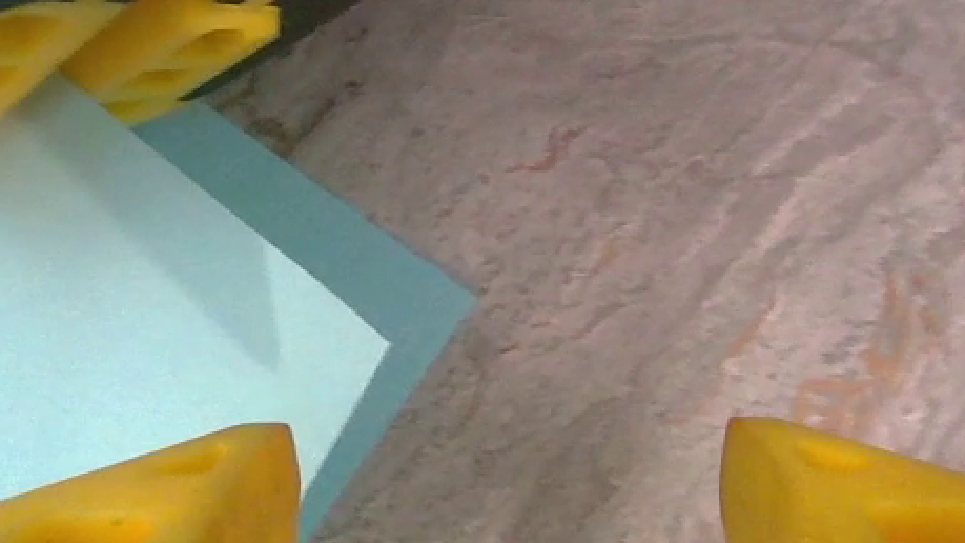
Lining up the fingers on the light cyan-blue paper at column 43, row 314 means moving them 2.6 inches left and 0.1 inches up.
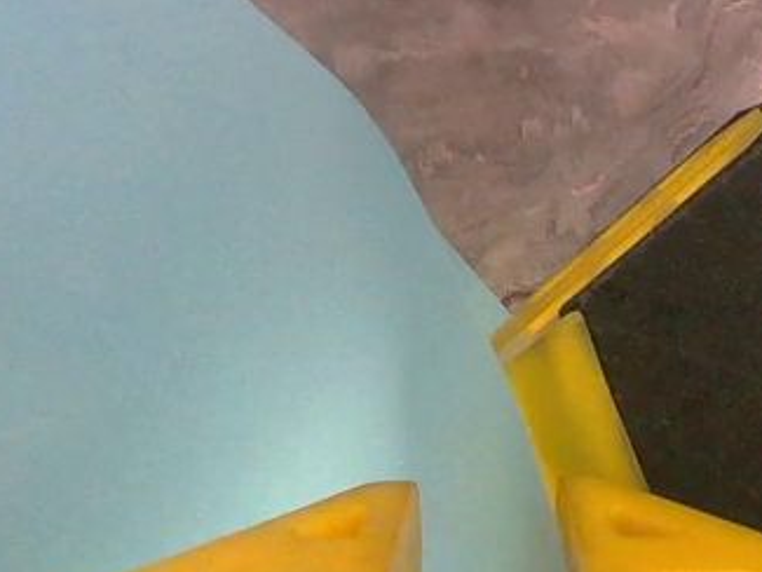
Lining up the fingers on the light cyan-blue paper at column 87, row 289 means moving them 2.1 inches left and 0.2 inches up.
